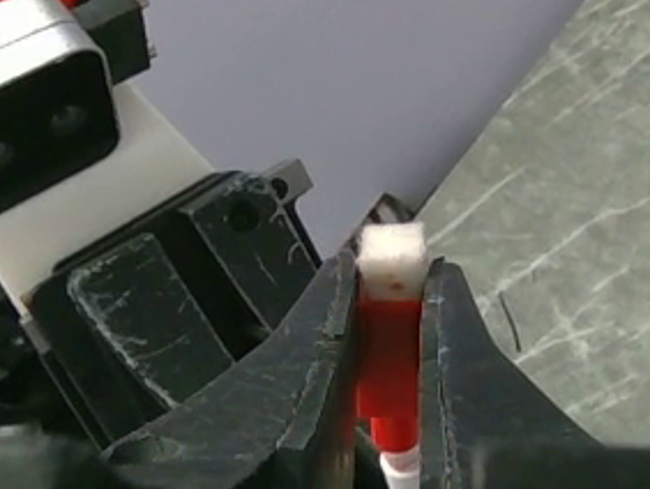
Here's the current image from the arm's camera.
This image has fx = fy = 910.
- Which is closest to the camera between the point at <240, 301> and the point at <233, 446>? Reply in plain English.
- Comparing the point at <240, 301> with the point at <233, 446>, the nearer to the camera is the point at <233, 446>.
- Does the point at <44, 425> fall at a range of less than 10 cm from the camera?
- no
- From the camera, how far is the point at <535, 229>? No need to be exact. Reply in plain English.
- The camera sees the point at <535, 229> at a depth of 60 cm.
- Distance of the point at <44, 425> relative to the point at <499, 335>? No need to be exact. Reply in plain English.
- Going straight from the point at <499, 335> to the point at <44, 425> covers 33 cm.
